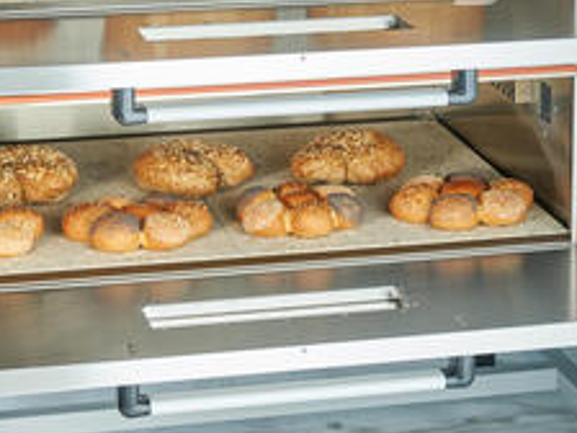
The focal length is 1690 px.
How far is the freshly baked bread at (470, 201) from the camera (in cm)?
254.5
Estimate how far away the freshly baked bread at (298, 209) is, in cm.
248.8
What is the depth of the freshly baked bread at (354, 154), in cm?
268.0
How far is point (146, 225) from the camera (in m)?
2.449
